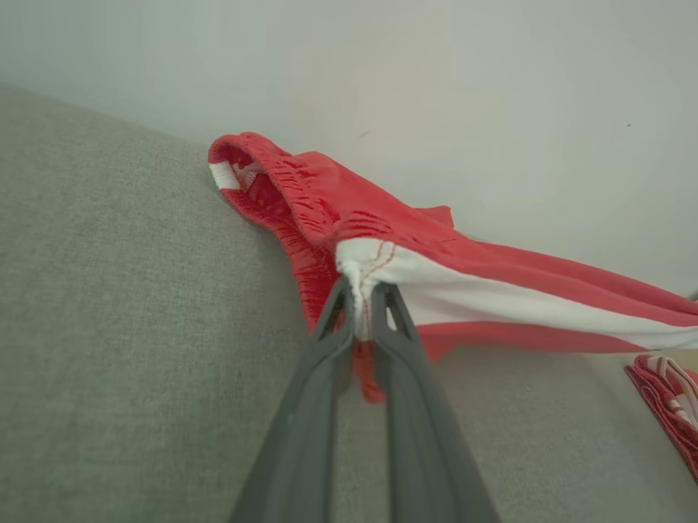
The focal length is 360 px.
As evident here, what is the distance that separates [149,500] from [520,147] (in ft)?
1.907

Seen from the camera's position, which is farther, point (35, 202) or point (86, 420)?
point (35, 202)

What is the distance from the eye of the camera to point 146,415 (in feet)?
0.347

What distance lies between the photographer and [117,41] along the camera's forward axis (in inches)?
13.54

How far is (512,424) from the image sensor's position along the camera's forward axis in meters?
0.188

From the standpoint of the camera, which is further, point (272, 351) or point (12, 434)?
point (272, 351)

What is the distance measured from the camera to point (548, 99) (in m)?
0.475

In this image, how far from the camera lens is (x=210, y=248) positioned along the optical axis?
0.167 m

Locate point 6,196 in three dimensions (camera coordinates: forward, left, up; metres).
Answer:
(0.133, 0.131, 0.025)

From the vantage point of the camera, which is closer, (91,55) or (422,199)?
(91,55)

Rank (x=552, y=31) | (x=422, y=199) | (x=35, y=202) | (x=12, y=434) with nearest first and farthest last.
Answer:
(x=12, y=434) → (x=35, y=202) → (x=552, y=31) → (x=422, y=199)

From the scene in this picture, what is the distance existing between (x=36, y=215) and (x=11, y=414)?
79mm

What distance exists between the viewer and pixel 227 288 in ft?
0.507

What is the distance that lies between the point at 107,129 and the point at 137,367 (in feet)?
0.491

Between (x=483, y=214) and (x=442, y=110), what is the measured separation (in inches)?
8.52

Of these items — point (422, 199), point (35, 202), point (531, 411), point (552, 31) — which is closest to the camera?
point (35, 202)

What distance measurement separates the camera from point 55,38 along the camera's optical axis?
1.088ft

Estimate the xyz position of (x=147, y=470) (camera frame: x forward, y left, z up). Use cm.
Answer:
(9.6, 5.8, -6.0)

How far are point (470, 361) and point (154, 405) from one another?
17.1 cm

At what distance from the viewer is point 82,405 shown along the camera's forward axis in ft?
0.326

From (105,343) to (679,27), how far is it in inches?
27.57

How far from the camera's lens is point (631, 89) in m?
0.487

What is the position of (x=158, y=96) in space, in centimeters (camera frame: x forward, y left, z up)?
(38.5, 20.6, 17.9)
